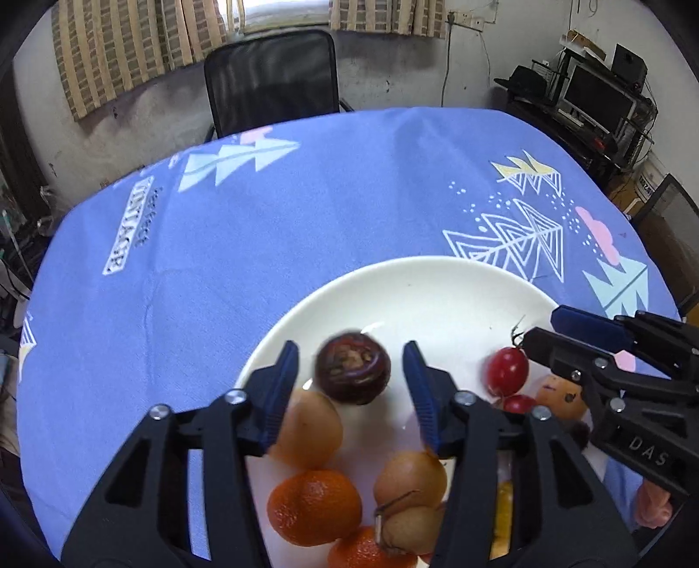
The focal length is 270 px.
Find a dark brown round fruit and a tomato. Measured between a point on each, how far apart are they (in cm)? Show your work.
Dark brown round fruit: pixel (353, 367), depth ≈ 13.8 cm
Tomato: pixel (508, 367), depth ≈ 13.1 cm
Gap across the image ≈ 9.1 cm
Depth gap = 13.8 - 13.1 = 0.7 cm
Distance = sqrt(gap across the image^2 + depth gap^2) = sqrt(9.1^2 + 0.7^2) = 9.1 cm
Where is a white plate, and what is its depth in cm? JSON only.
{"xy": [459, 308], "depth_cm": 17.3}
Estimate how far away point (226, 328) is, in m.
0.18
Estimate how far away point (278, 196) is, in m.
0.25
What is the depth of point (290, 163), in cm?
27.8
